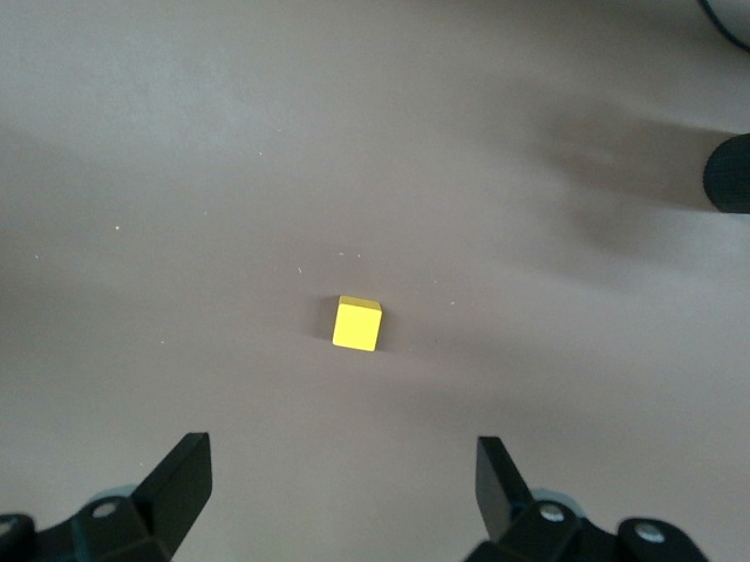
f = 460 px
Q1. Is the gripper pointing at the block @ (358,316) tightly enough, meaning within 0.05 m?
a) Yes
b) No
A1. a

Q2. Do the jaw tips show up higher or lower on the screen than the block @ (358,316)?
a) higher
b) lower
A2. b

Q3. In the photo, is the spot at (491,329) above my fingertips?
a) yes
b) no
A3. a

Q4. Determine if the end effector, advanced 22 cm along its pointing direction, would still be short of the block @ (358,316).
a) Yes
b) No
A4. a

